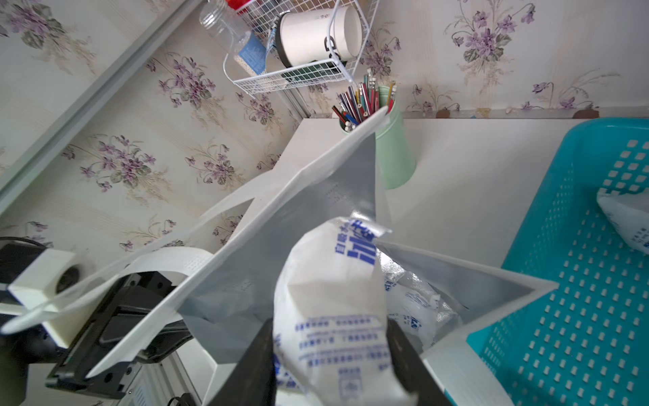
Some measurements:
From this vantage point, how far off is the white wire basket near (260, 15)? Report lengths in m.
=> 0.422 m
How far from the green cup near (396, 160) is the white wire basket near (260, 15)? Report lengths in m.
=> 0.356 m
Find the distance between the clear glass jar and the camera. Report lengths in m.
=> 0.389 m
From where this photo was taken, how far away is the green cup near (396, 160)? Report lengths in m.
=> 0.414 m
